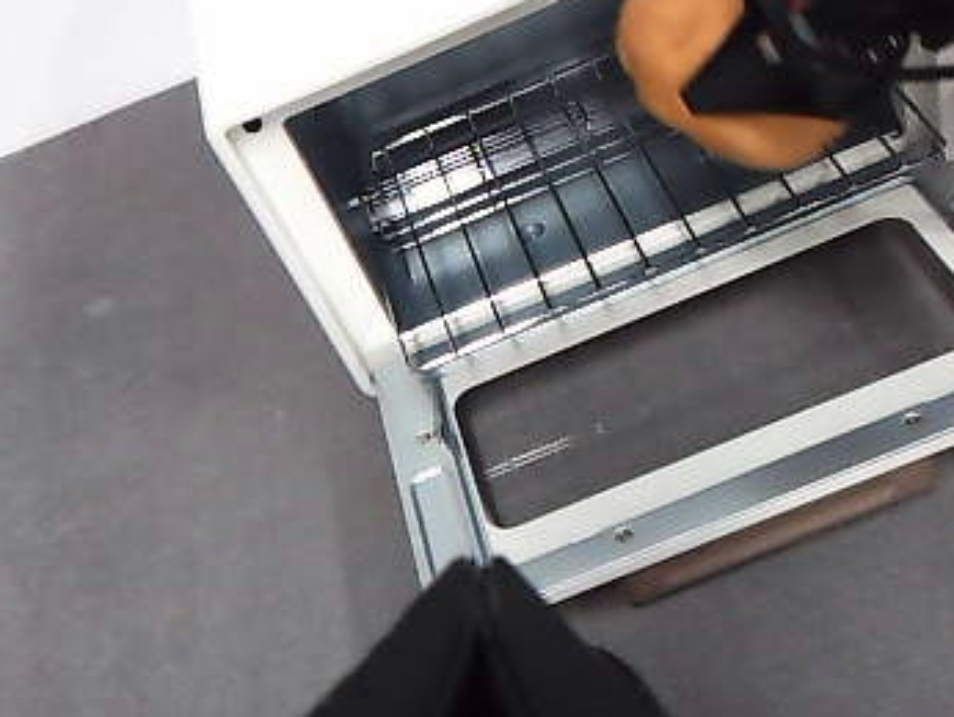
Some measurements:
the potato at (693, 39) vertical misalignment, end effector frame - 12 millimetres up
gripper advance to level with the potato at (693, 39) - 393 millimetres
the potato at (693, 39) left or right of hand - Right
